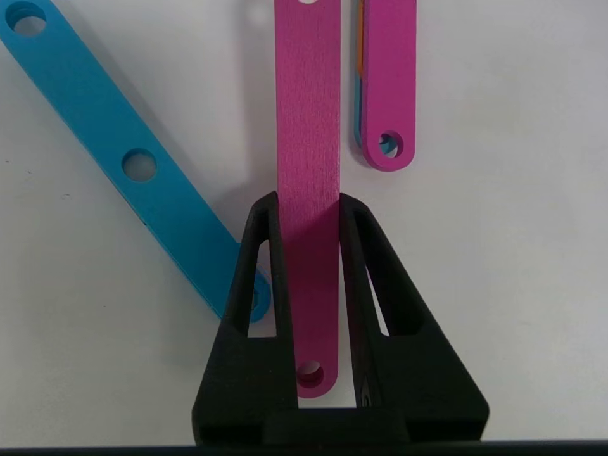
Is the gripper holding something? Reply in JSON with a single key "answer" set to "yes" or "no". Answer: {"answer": "yes"}
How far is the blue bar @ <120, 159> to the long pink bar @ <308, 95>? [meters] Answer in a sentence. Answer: It's about 0.058 metres.
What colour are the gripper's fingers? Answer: The gripper's fingers are black.
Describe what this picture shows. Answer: A black gripper holds a pink bar with holes in it above a pale surface, with a blue bar to the left and another pink bar at the top right.
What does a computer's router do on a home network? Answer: A router passes data between the devices on the home network and the internet.
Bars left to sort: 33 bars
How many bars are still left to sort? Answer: 33 bars
